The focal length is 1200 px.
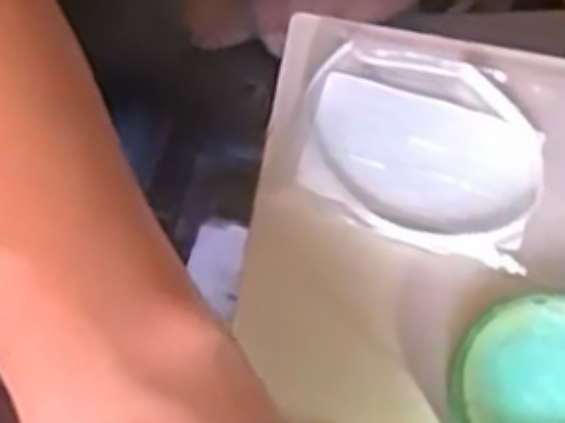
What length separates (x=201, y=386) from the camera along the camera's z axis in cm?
29.2

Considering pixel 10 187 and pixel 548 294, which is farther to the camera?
pixel 548 294

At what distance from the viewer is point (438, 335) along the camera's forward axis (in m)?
0.389

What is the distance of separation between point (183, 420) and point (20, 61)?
0.373 ft

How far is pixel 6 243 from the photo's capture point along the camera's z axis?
0.306m

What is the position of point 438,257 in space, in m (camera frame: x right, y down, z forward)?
(0.051, 0.015, 0.401)

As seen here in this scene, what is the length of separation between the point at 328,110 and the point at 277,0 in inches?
13.55

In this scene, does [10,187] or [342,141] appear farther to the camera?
[342,141]

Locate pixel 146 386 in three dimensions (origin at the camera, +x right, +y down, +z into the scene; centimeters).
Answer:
(-3.3, 4.2, 28.9)

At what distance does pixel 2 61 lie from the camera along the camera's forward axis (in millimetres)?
330

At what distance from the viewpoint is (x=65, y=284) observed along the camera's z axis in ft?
0.986

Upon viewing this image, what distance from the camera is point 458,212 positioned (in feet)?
1.352

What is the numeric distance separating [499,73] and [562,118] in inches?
1.07

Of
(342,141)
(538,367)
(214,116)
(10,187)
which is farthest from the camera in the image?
(214,116)

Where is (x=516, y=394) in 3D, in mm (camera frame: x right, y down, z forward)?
(71, 56, 378)

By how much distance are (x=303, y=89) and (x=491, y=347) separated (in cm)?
11.1

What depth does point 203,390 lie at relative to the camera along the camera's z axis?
0.292m

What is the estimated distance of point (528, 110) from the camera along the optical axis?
43.2cm

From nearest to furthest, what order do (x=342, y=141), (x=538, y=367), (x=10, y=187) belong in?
(x=10, y=187) < (x=538, y=367) < (x=342, y=141)

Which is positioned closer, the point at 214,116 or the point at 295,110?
the point at 295,110

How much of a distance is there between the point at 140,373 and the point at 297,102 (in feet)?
0.525

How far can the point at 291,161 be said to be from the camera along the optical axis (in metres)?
0.418

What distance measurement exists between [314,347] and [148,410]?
0.115 meters
